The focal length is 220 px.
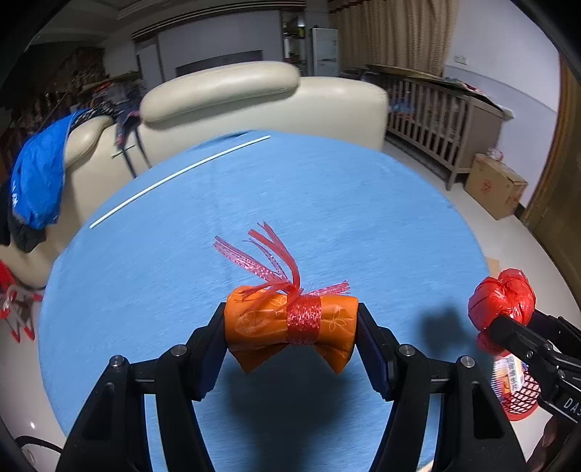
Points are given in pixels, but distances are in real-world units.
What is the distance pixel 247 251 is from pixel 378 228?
0.193 metres

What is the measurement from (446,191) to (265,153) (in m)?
1.694

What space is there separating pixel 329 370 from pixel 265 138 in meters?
0.628

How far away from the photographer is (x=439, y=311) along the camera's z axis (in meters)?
0.213

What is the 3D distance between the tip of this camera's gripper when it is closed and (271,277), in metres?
0.025

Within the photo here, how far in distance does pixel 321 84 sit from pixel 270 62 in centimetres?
18.9

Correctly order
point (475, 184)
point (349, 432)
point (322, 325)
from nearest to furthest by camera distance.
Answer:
1. point (322, 325)
2. point (349, 432)
3. point (475, 184)

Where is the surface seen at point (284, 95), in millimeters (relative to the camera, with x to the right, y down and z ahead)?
(-17, -490, 590)

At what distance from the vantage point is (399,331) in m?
0.205

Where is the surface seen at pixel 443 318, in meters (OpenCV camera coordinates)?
(0.180, 0.081, 0.207)

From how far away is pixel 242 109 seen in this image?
1.948 ft

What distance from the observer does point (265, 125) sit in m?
0.649

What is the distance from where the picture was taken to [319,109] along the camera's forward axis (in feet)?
2.096

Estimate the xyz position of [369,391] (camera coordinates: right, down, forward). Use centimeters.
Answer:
(7.4, 13.2, 16.7)

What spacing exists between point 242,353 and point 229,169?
1.515ft

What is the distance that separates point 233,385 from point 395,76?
2.551 meters

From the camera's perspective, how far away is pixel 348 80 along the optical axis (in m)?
0.632

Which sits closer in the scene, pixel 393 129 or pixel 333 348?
pixel 333 348

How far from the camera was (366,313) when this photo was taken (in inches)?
4.02

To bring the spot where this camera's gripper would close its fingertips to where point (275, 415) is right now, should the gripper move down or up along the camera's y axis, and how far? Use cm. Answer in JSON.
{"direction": "down", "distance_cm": 11.4}

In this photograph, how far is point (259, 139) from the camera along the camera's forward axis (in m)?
0.606

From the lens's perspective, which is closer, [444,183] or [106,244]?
[106,244]

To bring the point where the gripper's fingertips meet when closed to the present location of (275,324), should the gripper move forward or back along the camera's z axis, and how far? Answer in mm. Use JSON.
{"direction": "back", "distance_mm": 32}

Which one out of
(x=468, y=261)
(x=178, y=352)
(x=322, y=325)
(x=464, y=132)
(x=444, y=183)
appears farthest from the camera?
(x=444, y=183)

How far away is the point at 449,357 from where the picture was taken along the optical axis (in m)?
0.174

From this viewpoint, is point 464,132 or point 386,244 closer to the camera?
point 386,244

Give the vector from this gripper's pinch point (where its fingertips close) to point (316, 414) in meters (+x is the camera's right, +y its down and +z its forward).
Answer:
(0.024, 0.112, 0.027)
